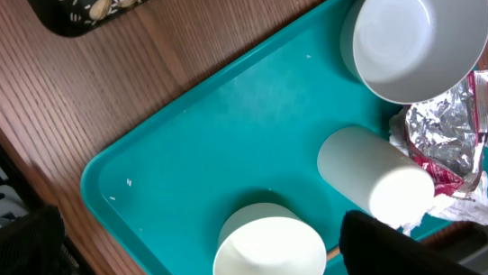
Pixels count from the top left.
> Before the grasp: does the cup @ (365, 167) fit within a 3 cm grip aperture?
no
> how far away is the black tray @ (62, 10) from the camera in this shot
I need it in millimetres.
about 265 mm
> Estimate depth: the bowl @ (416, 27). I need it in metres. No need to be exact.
about 0.29 m
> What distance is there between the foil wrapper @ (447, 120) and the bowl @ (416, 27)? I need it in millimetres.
about 95 mm
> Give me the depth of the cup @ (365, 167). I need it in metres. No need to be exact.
about 0.26 m
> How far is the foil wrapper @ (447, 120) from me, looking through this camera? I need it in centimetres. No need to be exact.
about 27 cm
